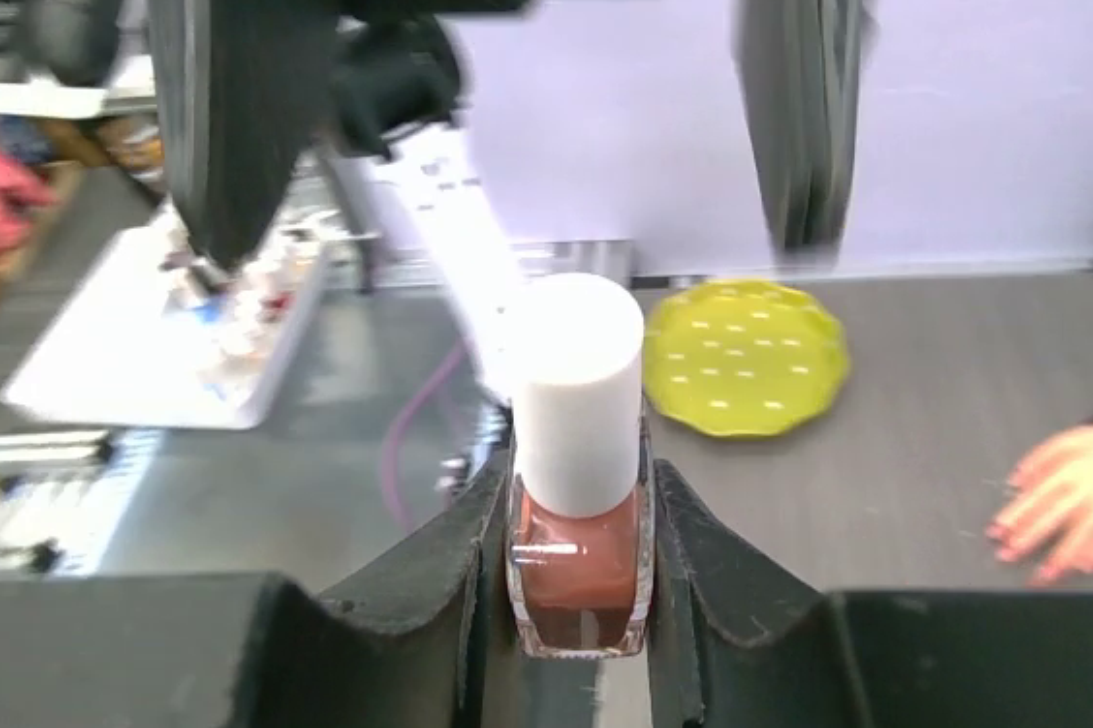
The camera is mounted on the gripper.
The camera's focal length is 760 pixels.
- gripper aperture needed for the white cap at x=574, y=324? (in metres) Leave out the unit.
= 0.015
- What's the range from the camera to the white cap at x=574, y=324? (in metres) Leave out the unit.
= 0.084
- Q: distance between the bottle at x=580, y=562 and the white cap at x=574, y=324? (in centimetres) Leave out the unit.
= 3.6
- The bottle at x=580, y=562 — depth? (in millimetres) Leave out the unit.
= 103
